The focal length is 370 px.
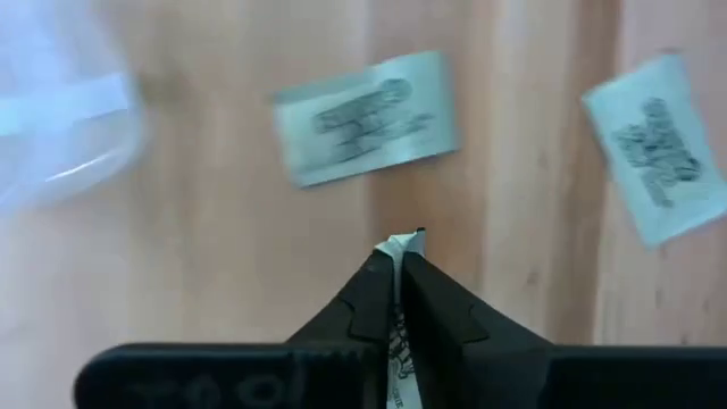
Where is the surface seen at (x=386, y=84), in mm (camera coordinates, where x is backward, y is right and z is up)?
(-139, 8, 46)

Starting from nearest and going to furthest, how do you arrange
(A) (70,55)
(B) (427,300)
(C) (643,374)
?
(C) (643,374) < (B) (427,300) < (A) (70,55)

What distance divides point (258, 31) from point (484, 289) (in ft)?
0.436

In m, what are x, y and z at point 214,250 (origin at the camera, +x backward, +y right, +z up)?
(-0.147, -0.061, -0.017)

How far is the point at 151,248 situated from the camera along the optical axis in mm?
147

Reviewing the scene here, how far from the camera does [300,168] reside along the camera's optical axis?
0.469ft

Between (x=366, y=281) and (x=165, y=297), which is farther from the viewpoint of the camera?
(x=165, y=297)

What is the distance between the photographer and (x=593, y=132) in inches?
5.54

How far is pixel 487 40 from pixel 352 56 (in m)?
0.051

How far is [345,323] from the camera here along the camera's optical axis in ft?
0.211

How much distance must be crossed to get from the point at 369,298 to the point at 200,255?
0.325 feet

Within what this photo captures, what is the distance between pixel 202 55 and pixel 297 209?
0.068m

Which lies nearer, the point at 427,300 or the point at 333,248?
the point at 427,300

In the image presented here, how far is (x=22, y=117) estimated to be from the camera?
140 mm

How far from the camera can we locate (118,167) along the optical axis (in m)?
0.143

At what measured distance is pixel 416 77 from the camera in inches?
5.42

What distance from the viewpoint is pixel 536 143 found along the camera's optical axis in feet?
0.464
